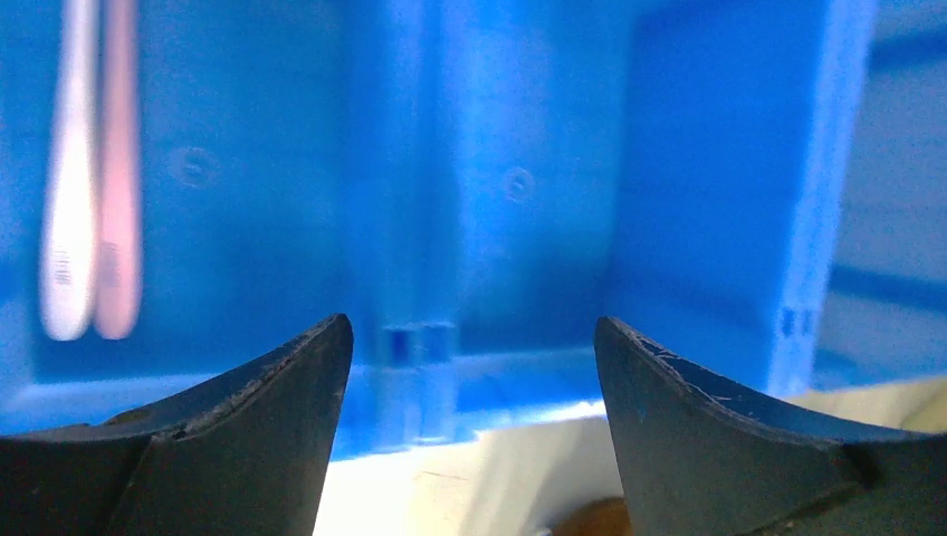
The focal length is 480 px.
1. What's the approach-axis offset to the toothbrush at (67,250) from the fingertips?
4.8cm
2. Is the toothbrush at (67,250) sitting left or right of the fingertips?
left
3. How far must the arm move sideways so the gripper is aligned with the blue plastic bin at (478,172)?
right: 0.3cm
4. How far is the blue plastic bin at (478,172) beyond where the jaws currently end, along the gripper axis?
12.1cm
